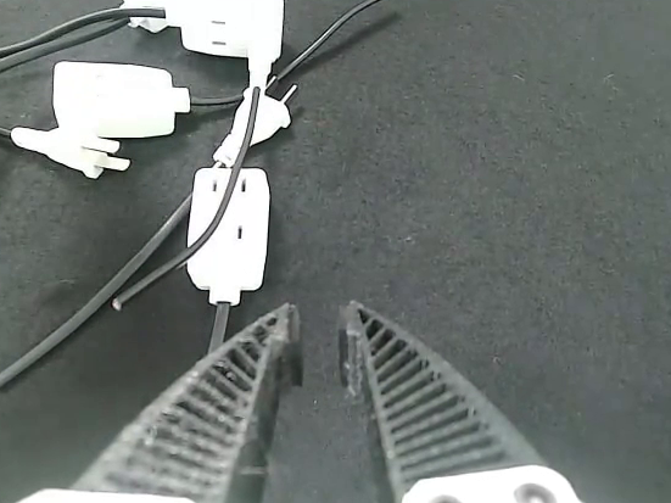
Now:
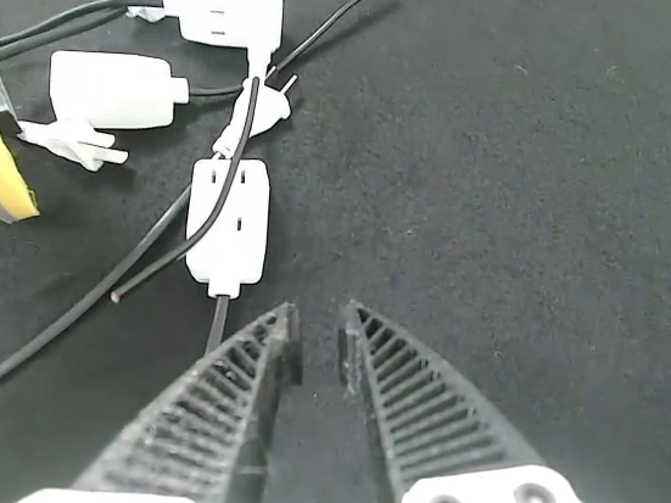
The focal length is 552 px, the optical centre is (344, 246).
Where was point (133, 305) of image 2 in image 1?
[134, 312]
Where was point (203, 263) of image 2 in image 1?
[204, 271]
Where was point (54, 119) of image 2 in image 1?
[55, 126]
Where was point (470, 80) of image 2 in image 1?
[468, 89]
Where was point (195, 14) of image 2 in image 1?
[197, 24]
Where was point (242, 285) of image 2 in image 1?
[243, 292]
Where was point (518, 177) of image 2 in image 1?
[516, 184]
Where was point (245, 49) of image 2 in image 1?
[246, 59]
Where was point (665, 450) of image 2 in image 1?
[663, 455]
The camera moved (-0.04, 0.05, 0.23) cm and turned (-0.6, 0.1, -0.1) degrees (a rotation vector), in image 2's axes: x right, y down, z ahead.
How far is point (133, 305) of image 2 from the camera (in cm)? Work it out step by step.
Match in image 1: (134, 312)
Lens distortion: small
Corrected for the turn = (134, 312) rotated by (0.6, -0.1, 0.1) degrees = (133, 306)
Disparity in y = 306 - 305 = 1 px, too small to triangulate
Depth by eye ~ 21.9 cm
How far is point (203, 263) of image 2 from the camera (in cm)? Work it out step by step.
Match in image 1: (204, 271)
Lens distortion: small
Corrected for the turn = (204, 271) rotated by (0.6, -0.1, 0.1) degrees = (203, 265)
Disparity in y = 265 - 263 = 2 px, too small to triangulate
Depth by eye ~ 21.2 cm
